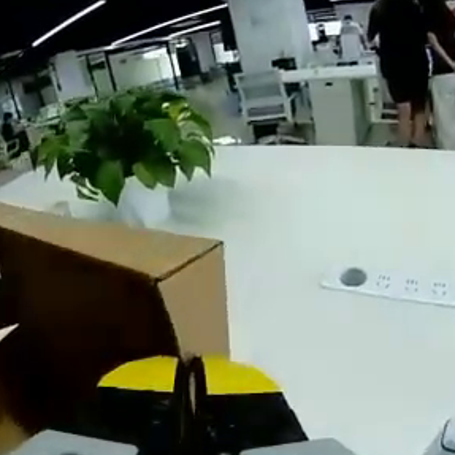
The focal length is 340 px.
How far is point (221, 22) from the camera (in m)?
5.375
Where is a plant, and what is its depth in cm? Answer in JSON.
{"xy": [140, 132], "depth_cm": 61.4}
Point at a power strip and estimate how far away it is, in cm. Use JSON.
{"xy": [451, 294], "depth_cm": 32.7}
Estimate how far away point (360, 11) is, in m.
4.974
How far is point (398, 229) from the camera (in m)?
0.492
